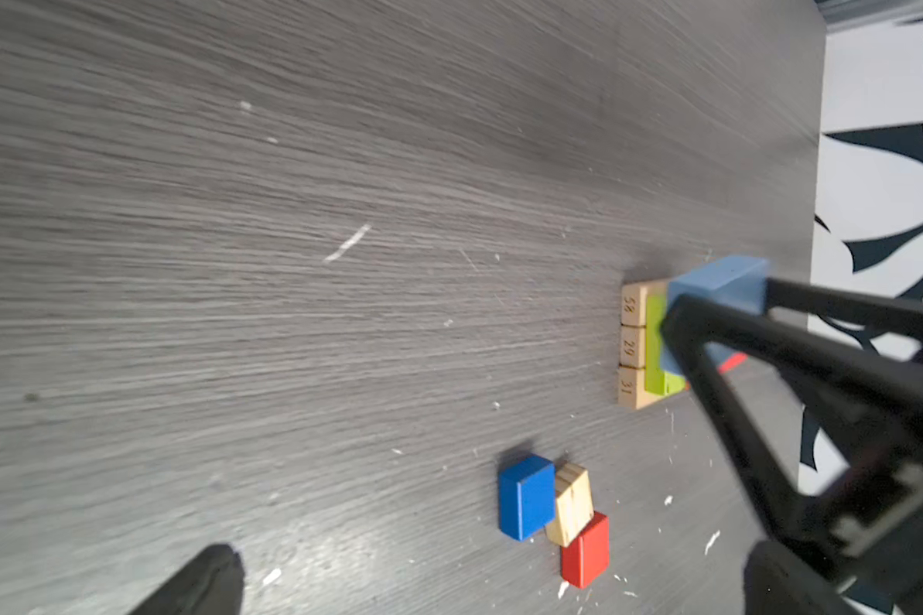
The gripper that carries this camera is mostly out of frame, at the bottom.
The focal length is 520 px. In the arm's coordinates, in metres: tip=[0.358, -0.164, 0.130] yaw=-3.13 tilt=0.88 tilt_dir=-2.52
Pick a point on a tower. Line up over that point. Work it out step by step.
Tower: pixel (637, 343)
Spot straight below the gripper: (241, 438)
Offset right in the image ≈ 0.242 m
Offset up in the image ≈ 0.010 m
Image right, in the arm's axes = (cos(yaw), sin(yaw)) = (cos(-3.13), sin(-3.13)) = (-1.000, -0.012)
Image up, in the arm's axes = (-sin(yaw), cos(yaw)) = (0.012, -1.000)
Move = offset right × image right + offset up × image up = 0.242 × (-1.000, -0.012) + 0.010 × (0.012, -1.000) = (-0.242, -0.013) m
Goal = tip + move = (0.358, -0.164) + (-0.242, -0.013) = (0.116, -0.177) m
Length of the move = √((-0.242)² + (-0.013)²) = 0.242 m
Lined up before moving (within 0.02 m)? 0.242 ≥ 0.02, so no
